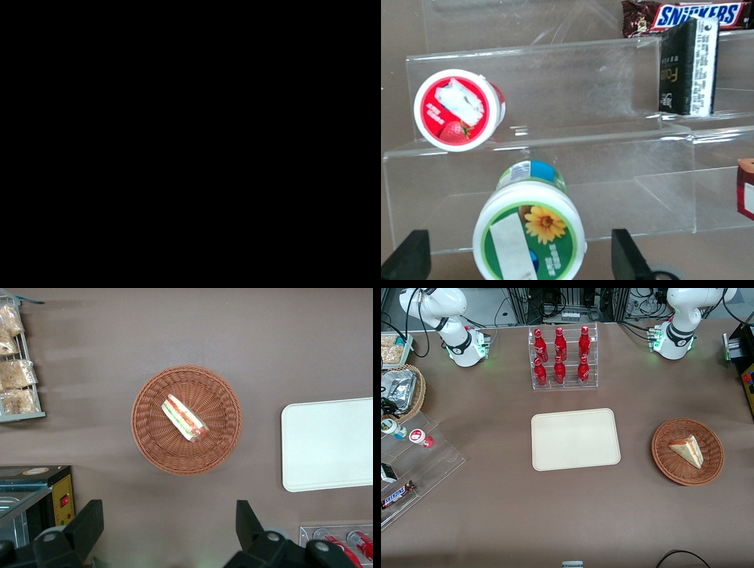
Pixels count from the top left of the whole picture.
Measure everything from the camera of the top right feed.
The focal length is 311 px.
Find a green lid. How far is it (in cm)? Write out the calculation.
Pixel: (529, 237)
Opposite edges: (474, 256), (576, 209)
Apparent size = √((576 − 474)² + (256 − 209)²) = 112 px
True size ≈ 5.4 cm
Distance from the camera = focal length × true size ÷ apparent size = 311 × 5.4 ÷ 112 = 15.0 cm
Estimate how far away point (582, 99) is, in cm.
29.6
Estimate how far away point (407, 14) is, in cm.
36.2
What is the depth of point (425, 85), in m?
0.201
